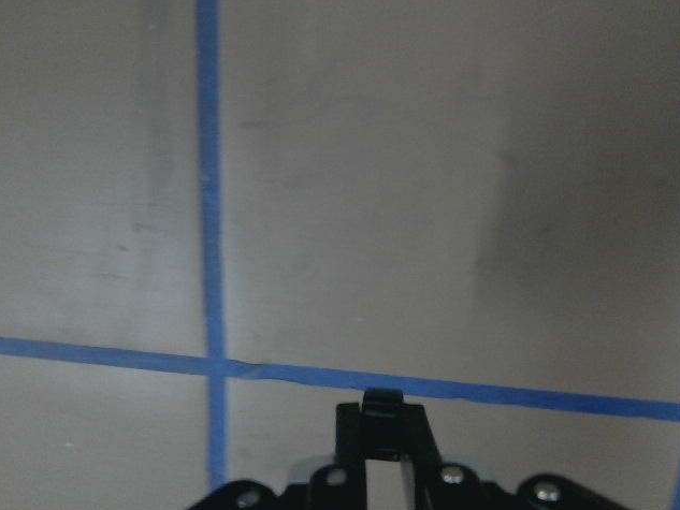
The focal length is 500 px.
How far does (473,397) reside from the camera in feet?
0.809

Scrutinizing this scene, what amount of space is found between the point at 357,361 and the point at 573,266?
0.110 metres

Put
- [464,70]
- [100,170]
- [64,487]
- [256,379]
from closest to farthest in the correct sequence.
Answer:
1. [464,70]
2. [100,170]
3. [256,379]
4. [64,487]

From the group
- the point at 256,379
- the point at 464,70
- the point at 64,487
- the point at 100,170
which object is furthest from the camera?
the point at 64,487

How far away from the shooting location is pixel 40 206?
240 millimetres

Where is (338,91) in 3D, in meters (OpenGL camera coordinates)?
(0.000, 0.071, -0.216)

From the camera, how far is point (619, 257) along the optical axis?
0.224 metres

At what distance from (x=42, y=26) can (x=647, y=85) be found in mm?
261

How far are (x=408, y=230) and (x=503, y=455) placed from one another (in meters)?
0.127

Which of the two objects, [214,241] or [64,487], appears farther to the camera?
[64,487]

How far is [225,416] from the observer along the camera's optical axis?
10.26 inches

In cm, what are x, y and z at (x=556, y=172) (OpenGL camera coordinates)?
(9.4, 3.6, -21.7)

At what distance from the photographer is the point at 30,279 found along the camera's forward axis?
0.250 metres

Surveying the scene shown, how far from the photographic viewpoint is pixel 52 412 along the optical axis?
0.882 feet

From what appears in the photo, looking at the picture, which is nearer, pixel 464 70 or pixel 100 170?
pixel 464 70

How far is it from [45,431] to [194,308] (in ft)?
0.380

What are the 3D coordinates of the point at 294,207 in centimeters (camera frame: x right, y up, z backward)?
(-2.1, 2.2, -23.0)

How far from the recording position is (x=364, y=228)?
23.0cm

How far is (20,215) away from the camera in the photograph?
9.53 inches

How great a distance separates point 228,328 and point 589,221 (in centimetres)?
17.6

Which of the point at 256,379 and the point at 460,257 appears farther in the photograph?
the point at 256,379

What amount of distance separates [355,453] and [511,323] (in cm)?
13.5

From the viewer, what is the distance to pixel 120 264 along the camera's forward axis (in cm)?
24.4
